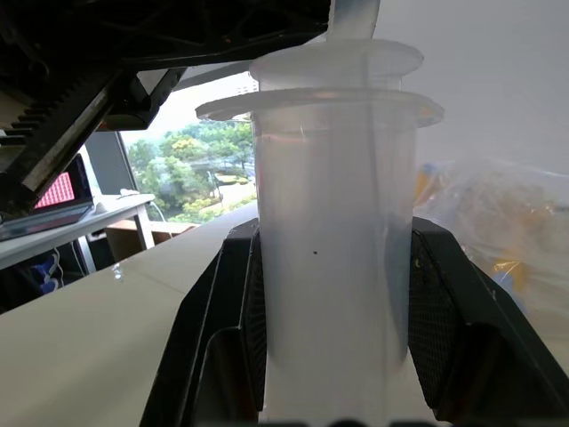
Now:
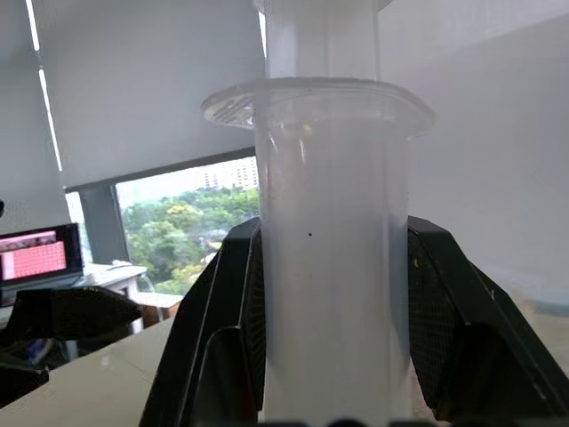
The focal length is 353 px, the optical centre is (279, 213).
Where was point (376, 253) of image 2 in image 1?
moved
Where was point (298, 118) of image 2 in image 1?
moved
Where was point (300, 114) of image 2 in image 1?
moved
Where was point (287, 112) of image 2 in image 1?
moved
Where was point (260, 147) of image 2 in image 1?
moved
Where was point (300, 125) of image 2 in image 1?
moved
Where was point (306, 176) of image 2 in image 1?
moved
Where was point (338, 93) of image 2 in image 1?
moved
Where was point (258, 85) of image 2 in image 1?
moved
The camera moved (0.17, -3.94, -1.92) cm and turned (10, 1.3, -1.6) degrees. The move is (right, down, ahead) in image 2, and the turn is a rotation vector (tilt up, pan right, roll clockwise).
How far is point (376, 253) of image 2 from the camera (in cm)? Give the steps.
Same point in image 1: it moved, so can't triangulate
Depth by eye ≈ 7.7 cm
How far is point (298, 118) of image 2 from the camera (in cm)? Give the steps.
Same point in image 1: it moved, so can't triangulate
Depth by eye ≈ 7.7 cm
